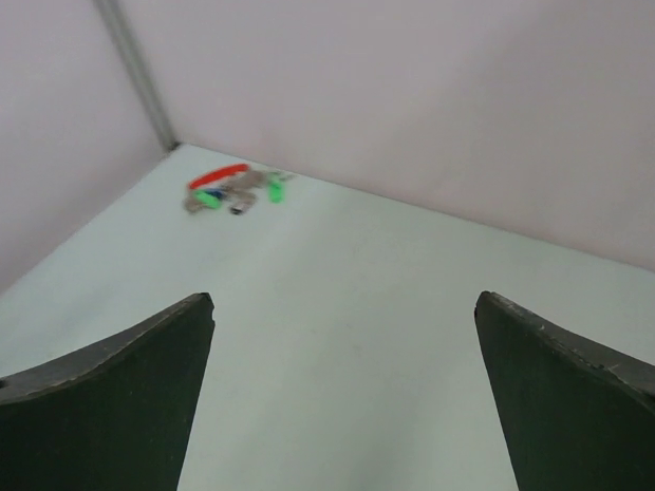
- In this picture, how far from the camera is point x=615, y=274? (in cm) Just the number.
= 59.0
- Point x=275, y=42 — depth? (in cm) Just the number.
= 66.1
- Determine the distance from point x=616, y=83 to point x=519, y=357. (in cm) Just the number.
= 48.2
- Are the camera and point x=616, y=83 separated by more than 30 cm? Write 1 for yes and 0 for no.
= 1
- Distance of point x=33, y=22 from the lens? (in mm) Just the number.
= 709
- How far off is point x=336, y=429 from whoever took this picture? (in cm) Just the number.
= 50.3
